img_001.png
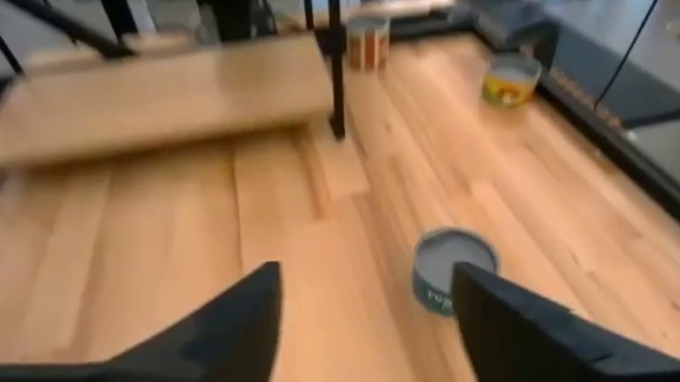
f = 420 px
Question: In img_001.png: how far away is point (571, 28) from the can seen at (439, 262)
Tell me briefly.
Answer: Somewhere around 285 centimeters.

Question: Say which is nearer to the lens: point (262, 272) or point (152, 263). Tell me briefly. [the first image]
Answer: It looks like point (262, 272) is nearer.

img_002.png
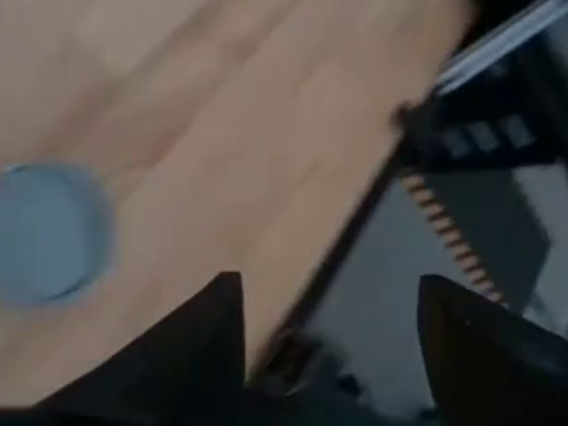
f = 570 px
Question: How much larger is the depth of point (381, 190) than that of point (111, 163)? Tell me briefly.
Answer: Around 14 centimeters, I think.

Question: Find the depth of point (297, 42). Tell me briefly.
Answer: Close to 43 centimeters.

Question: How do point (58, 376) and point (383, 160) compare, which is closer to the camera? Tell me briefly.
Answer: Looks like point (58, 376).

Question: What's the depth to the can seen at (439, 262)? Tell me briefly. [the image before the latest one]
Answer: It's about 33 centimeters away.

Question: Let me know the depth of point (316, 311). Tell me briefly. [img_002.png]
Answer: About 44 centimeters.

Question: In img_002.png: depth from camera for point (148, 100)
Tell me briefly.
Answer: Approximately 36 centimeters.

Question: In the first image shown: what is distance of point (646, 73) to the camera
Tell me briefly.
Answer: Point (646, 73) sits about 219 centimeters away.

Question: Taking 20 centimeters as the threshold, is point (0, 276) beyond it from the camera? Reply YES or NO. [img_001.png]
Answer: YES

